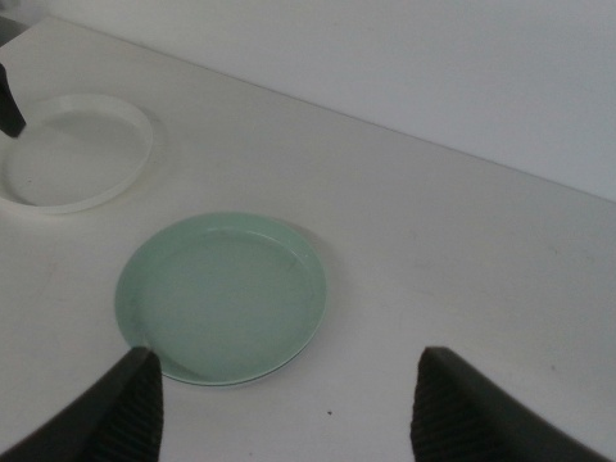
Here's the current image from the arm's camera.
From the hand's current position, the mint green bowl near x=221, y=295 is to the left.
From where the picture was taken, the mint green bowl is about 52 centimeters away.
